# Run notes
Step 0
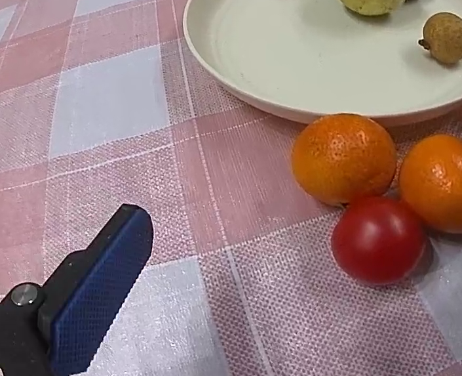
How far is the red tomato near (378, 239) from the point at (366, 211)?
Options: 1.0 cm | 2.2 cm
1.0 cm
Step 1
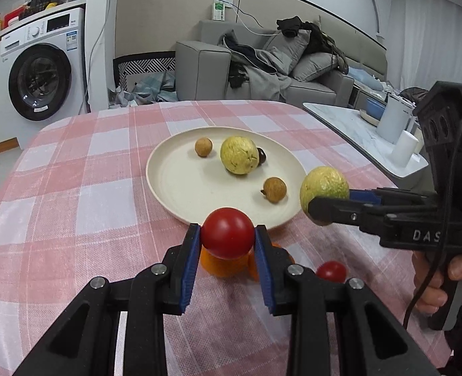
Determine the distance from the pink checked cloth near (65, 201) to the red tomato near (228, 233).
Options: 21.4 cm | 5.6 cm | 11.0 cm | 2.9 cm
21.4 cm
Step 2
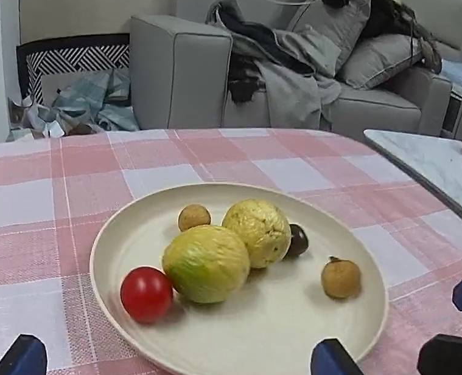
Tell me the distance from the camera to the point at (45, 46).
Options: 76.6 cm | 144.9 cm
144.9 cm
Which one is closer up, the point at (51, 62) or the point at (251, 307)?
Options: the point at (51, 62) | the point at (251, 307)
the point at (251, 307)
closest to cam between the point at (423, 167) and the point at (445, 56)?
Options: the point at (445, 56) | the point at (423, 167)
the point at (423, 167)
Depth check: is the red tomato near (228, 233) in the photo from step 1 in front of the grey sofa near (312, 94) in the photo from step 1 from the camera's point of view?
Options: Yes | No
Yes
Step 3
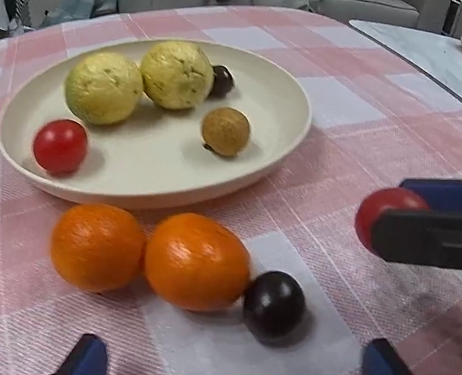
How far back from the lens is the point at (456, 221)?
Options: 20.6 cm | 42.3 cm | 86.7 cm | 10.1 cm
10.1 cm
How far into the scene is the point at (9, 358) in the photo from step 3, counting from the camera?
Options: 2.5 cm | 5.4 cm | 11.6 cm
11.6 cm
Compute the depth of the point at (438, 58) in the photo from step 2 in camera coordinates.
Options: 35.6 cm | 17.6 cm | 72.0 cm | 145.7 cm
145.7 cm
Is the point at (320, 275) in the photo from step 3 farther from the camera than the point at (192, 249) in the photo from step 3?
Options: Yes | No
Yes
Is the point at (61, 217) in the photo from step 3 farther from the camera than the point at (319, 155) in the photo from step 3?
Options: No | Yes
No
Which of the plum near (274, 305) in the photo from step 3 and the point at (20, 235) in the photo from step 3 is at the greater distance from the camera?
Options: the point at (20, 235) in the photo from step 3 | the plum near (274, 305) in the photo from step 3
the point at (20, 235) in the photo from step 3
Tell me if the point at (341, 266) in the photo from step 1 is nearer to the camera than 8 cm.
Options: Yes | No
No
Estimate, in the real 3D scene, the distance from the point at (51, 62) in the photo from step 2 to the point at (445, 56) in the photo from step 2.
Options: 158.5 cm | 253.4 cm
253.4 cm
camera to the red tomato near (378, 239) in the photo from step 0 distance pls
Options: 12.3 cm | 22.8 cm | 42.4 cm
12.3 cm
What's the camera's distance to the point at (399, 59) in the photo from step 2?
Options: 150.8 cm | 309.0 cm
150.8 cm
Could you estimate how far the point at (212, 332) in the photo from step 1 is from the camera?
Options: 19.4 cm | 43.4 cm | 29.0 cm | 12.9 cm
12.9 cm
